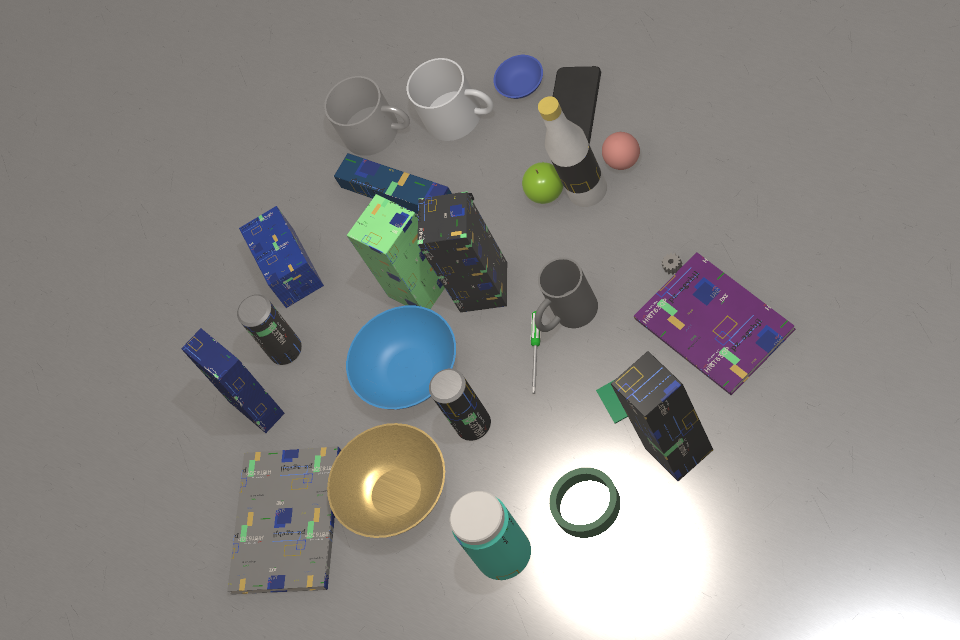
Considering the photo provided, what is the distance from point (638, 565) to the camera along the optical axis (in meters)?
2.85

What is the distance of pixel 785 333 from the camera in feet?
9.63

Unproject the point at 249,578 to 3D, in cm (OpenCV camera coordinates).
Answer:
(-32.8, 36.7, 299.7)

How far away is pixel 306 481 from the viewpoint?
3.04 meters

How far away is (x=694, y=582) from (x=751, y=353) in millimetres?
340

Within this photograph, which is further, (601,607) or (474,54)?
(474,54)

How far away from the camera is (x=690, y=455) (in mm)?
2862

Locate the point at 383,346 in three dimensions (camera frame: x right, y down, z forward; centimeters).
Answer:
(-14.3, 3.9, 311.6)

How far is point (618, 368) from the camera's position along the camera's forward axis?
118.06 inches

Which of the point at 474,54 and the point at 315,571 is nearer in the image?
the point at 315,571

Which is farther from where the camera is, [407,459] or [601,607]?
[407,459]

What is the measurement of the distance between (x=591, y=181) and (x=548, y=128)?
0.14m

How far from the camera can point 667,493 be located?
9.469ft

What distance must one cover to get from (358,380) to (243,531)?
274mm

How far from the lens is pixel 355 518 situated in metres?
2.98

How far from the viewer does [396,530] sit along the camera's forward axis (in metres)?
2.96

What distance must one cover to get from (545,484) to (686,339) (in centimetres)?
28.6
